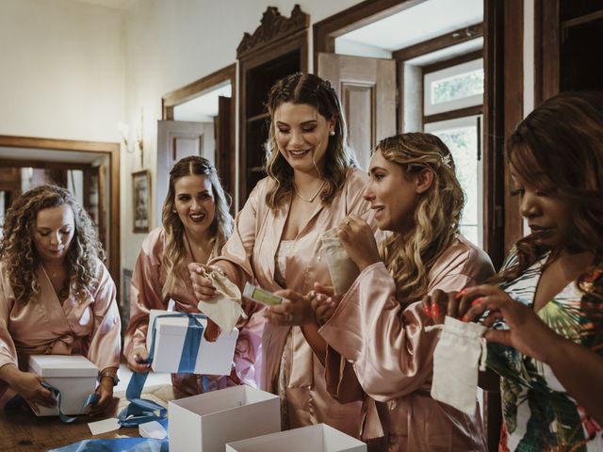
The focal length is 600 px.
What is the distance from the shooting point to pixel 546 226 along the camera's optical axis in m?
1.00

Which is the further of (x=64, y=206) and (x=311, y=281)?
(x=64, y=206)

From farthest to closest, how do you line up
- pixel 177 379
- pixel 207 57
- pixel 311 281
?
1. pixel 207 57
2. pixel 177 379
3. pixel 311 281

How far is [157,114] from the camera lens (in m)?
6.20

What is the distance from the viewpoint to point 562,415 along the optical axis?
1.02 meters

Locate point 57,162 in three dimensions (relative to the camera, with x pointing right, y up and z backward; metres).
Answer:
(-3.19, 0.83, -7.88)

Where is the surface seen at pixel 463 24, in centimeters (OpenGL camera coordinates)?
(110, 138, -409)

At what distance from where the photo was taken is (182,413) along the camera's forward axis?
4.14 feet

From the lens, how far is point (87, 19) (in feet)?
21.7

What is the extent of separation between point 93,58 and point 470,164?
4.42m

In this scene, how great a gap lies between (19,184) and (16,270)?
6.34m

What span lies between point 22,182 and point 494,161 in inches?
270

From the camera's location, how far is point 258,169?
14.8 feet

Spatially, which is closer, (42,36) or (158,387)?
(158,387)

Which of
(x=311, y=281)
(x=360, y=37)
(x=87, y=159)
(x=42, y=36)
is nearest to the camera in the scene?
(x=311, y=281)

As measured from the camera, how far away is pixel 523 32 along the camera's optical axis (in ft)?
8.32

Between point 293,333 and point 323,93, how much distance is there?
0.74 metres

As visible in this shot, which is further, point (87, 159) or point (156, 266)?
point (87, 159)

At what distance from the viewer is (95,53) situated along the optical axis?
6.68 m

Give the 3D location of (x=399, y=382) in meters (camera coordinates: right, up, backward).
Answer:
(0.20, -0.32, -1.24)

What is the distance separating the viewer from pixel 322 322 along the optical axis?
1433mm

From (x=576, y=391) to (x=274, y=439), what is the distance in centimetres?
55

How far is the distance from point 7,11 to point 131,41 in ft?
4.11
